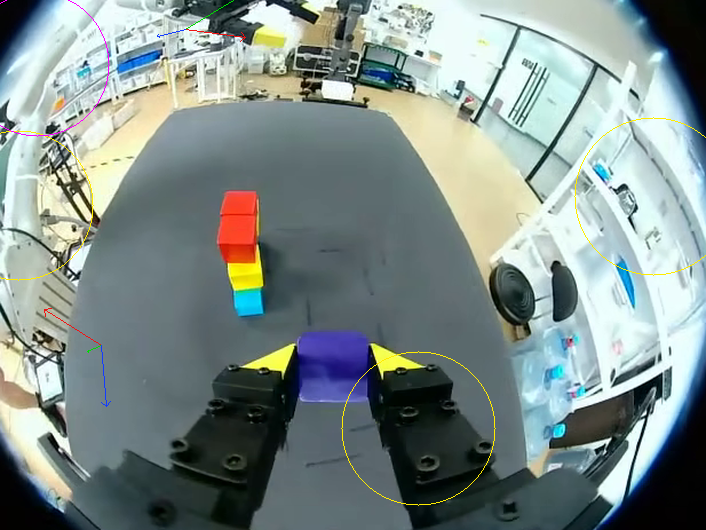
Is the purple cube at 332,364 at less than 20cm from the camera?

yep

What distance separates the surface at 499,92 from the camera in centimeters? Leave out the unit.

263.4

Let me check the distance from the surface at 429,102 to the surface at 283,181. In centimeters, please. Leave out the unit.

415.2

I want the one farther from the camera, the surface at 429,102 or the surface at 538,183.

surface at 429,102

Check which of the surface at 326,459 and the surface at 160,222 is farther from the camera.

surface at 160,222

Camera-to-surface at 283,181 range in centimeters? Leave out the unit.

38.7

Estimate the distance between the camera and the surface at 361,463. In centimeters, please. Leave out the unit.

20.1

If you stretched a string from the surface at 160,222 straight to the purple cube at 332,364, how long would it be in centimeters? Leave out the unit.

35.8

